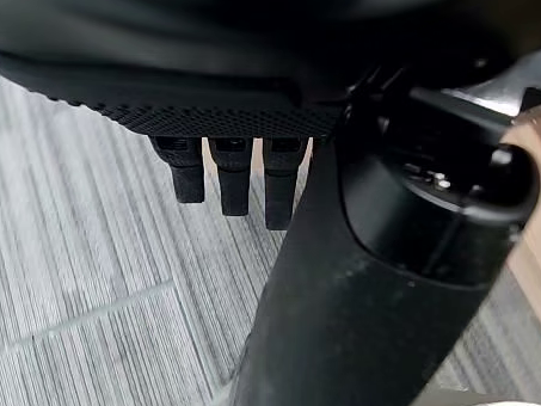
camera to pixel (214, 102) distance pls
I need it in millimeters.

64 mm.

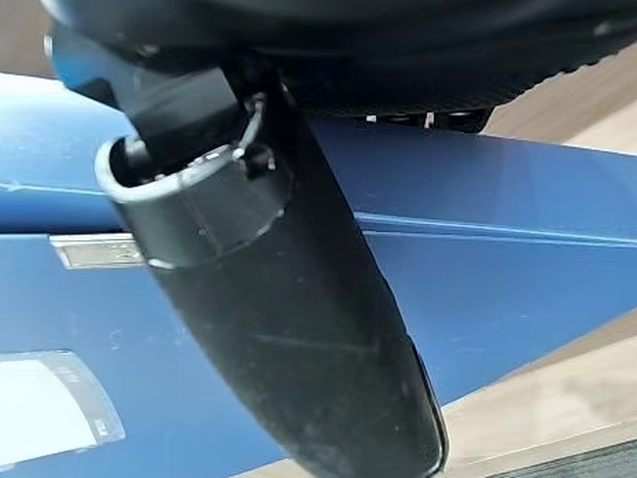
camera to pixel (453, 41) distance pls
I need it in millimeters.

56 mm.

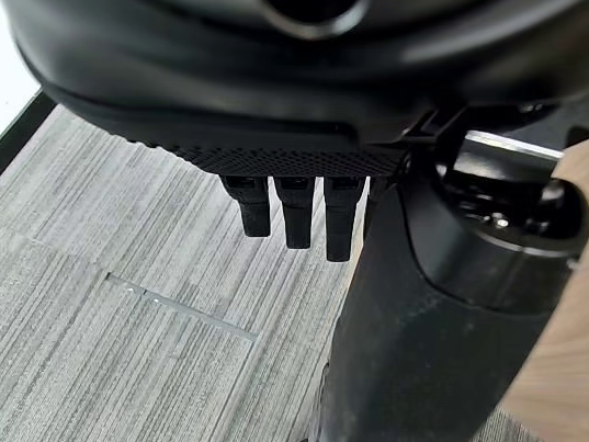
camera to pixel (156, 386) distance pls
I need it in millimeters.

495 mm.

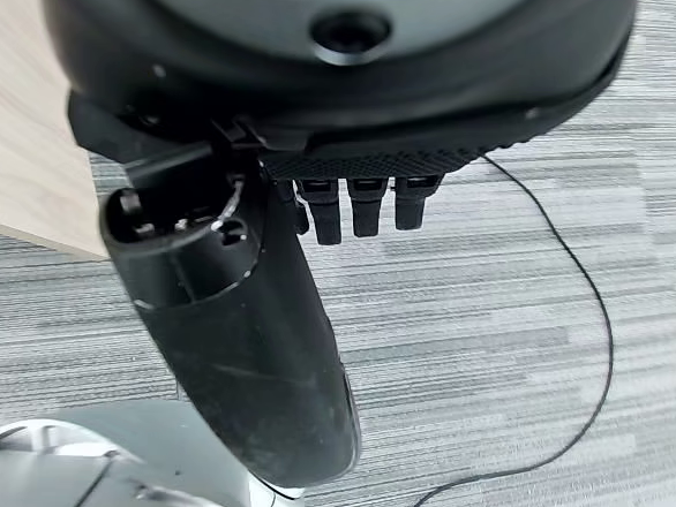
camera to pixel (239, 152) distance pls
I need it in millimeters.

65 mm.

